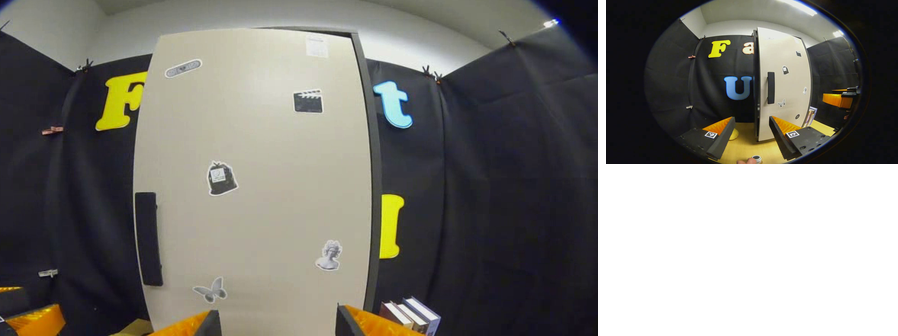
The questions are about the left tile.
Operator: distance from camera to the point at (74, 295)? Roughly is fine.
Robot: Around 46 cm.
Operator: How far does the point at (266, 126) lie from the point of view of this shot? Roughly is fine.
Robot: Maybe 36 cm.
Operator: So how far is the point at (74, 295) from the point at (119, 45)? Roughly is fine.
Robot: Roughly 119 cm.
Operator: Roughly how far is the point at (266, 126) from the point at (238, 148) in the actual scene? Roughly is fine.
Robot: Straight line: 6 cm.
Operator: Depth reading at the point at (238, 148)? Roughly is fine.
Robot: 34 cm, roughly.
